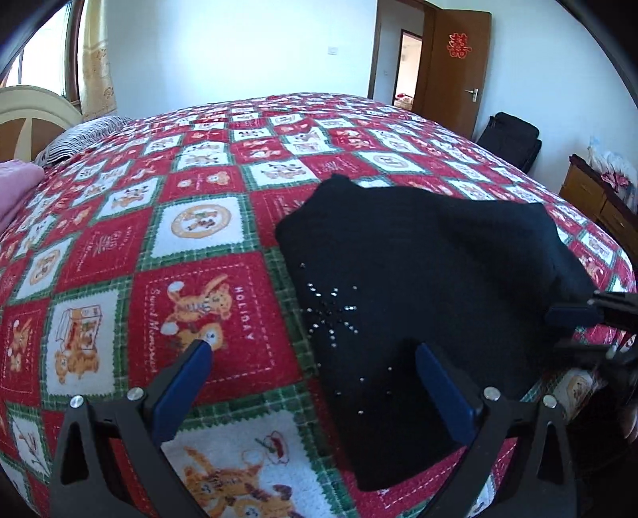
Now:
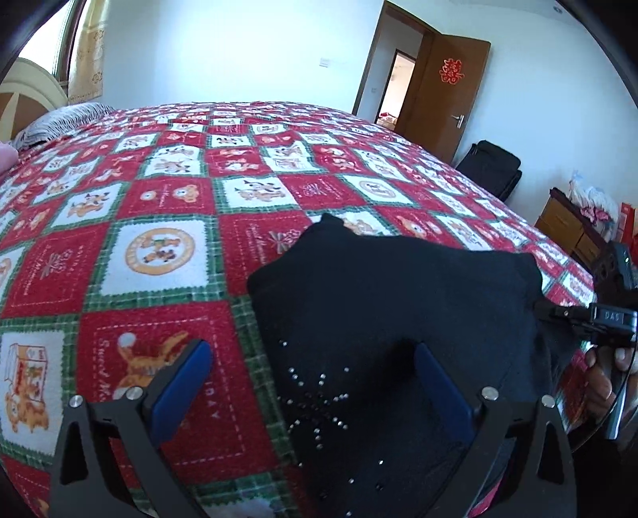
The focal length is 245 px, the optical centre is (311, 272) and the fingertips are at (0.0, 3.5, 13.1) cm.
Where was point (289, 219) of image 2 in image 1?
[310, 190]
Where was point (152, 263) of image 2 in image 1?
[195, 230]
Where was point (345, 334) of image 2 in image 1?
[357, 262]
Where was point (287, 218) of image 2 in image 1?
[308, 190]
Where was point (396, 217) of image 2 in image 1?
[408, 183]
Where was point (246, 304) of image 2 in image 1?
[276, 253]
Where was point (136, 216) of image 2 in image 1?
[176, 199]
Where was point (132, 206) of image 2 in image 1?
[171, 192]
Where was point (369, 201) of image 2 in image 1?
[383, 171]
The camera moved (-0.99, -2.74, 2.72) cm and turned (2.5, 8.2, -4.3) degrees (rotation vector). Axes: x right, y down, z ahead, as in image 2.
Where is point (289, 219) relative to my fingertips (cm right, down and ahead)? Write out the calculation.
Same point in image 1: (310, 190)
Lens distortion: too large to triangulate
Depth ≈ 21.7 cm
Right of the camera = (x − centre x) × depth ÷ focal length = (289 − 311) × 21.7 ÷ 245 = -1.9 cm
Down from the camera = (y − centre y) × depth ÷ focal length = (219 − 272) × 21.7 ÷ 245 = -4.7 cm
Offset = (right, down, depth) − fingertips = (-1.9, -4.7, 21.7) − (0.0, 3.5, 13.1) = (-1.9, -8.2, 8.6) cm
Would closing now pinch that exact spot? no
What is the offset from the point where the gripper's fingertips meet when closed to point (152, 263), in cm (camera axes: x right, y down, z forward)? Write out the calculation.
Same point in image 1: (195, 230)
Lens distortion: too large to triangulate
Depth ≈ 13.7 cm
Right of the camera ≈ -10.5 cm
Down from the camera ≈ -0.5 cm
Offset = (right, down, depth) − fingertips = (-10.5, -0.5, 13.7) − (0.0, 3.5, 13.1) = (-10.5, -4.0, 0.6) cm
Would closing now pinch that exact spot? no
